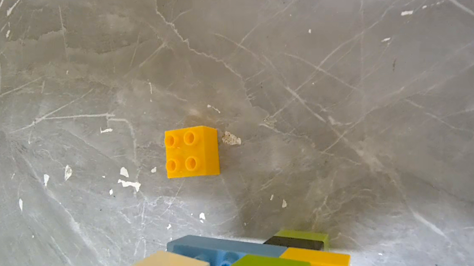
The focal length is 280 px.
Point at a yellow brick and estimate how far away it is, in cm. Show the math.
Location: (191, 143)
Edges: (166, 153), (217, 149)
Size in pixels = √((217 - 166)² + (153 - 149)²) = 51 px
True size ≈ 3.3 cm
Depth = focal length · true size / size in pixels = 280 · 3.3 / 51 = 18.1 cm
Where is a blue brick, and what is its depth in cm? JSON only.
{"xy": [219, 252], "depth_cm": 13.3}
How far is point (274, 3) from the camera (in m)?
0.179
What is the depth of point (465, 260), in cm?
15.0
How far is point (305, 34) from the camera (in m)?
0.173
